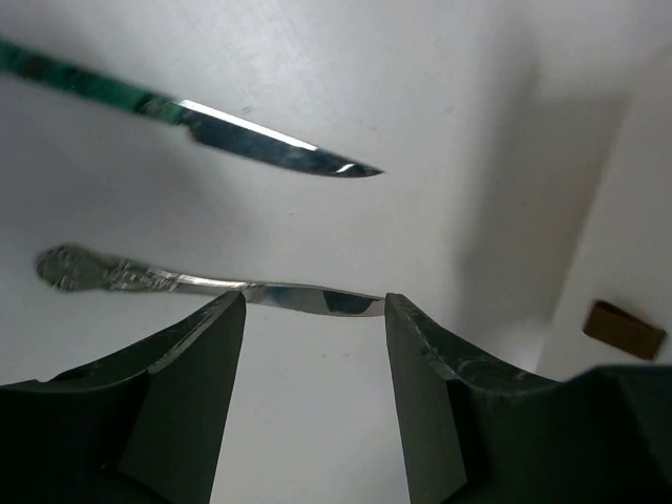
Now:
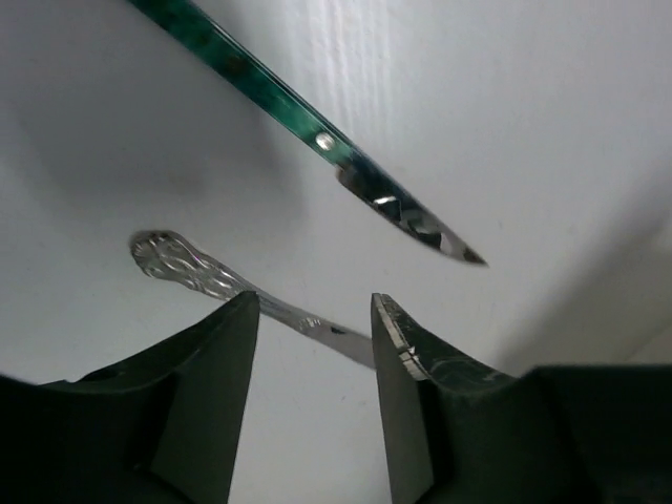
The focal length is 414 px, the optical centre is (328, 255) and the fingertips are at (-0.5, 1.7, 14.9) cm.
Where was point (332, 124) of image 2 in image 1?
[155, 89]
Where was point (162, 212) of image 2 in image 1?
[49, 228]
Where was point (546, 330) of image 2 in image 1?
[486, 222]
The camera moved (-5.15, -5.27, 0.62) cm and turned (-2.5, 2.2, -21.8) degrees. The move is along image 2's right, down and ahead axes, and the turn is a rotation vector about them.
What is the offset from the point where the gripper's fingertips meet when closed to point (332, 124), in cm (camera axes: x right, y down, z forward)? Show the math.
Same point in image 1: (155, 89)
Lens distortion: small
Without the rotation = (155, 89) rotated by (2.5, -2.2, 21.8) degrees = (213, 8)
Parallax in x = 213 - 332 = -119 px
Pixels from centre = 213 - 328 = -115 px
Depth = (focal length · move right - pixels from centre · move ahead) / parallax = (414 · (-5.15) - (-115) · 0.62) / (-119) = (-2132.1 - (-71.3)) / (-119) = -2060.8 / (-119) = 17.3 cm
Right of the camera = (x - centre x) · depth / focal length = (332 - 328) · 17.3 / 414 = 0.2 cm
Down from the camera = (y - centre y) · depth / focal length = (124 - 255) · 17.3 / 414 = -5.5 cm
From the fingertips = (right, down, depth) - fingertips = (0.2, -5.5, 17.3) - (-0.5, 1.7, 14.9) = (0.7, -7.2, 2.4) cm
Between the fingers? no
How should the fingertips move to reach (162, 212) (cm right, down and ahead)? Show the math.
Same point in image 1: (49, 228)
Lens distortion: small
Without the rotation = (49, 228) rotated by (2.5, -2.2, 21.8) degrees = (58, 101)
Parallax in y = 101 - 212 = -111 px
Pixels from centre = 101 - 255 = -154 px
Depth = (focal length · move down - pixels from centre · move ahead) / parallax = (414 · (-5.27) - (-154) · 0.62) / (-111) = (-2181.78 - (-95.48)) / (-111) = -2086.3 / (-111) = 18.8 cm
Right of the camera = (x - centre x) · depth / focal length = (162 - 328) · 18.8 / 414 = -7.5 cm
Down from the camera = (y - centre y) · depth / focal length = (212 - 255) · 18.8 / 414 = -2.0 cm
From the fingertips = (right, down, depth) - fingertips = (-7.5, -2.0, 18.8) - (-0.5, 1.7, 14.9) = (-7.0, -3.7, 3.9) cm
Between the fingers? no
